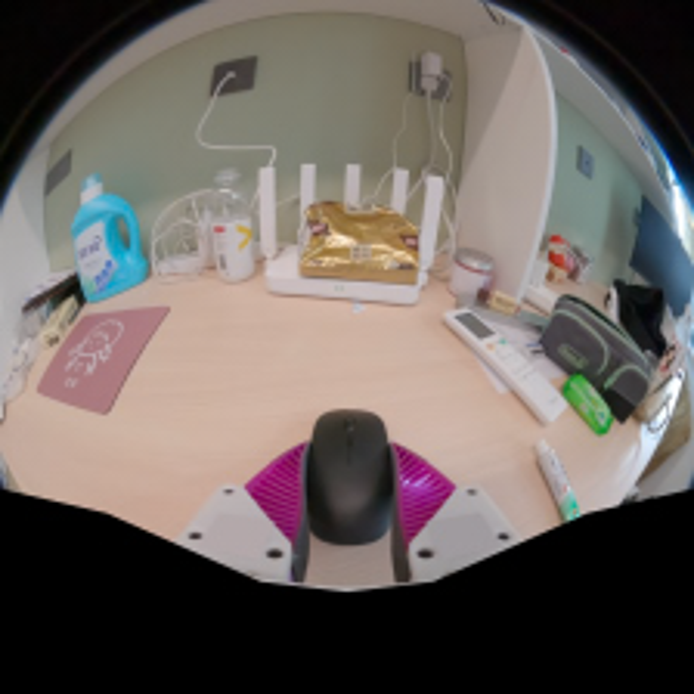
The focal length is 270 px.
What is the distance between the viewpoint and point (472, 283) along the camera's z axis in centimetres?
37.5

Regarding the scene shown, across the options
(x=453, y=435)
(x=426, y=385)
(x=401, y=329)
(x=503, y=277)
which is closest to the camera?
(x=453, y=435)

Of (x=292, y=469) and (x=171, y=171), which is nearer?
(x=292, y=469)

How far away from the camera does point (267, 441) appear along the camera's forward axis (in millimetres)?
208

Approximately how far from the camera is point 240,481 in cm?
17.6

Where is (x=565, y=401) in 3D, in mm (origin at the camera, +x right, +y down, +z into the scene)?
(246, 62, 226)

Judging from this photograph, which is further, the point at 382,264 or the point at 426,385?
the point at 382,264

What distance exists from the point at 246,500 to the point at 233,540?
0.079ft

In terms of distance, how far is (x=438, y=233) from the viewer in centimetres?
52.3

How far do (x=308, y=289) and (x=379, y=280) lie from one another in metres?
0.098

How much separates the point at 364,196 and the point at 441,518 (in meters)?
0.528

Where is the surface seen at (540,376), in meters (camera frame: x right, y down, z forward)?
(0.222, 0.035, 0.252)

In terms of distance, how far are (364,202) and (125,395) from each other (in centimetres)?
50.7

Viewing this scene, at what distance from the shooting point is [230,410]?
0.747 feet

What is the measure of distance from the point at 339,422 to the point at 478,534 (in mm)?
100

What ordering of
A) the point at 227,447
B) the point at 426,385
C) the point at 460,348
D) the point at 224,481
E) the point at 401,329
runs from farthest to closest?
the point at 401,329 > the point at 460,348 > the point at 426,385 > the point at 227,447 > the point at 224,481

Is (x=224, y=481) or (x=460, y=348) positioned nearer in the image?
(x=224, y=481)

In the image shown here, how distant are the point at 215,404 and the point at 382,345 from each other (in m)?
0.191

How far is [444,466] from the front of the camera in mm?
196

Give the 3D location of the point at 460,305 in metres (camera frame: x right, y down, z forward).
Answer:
(0.167, -0.061, 0.377)

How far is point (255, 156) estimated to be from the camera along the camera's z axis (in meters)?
0.392

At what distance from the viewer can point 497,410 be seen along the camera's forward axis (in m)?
0.240

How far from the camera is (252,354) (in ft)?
0.939
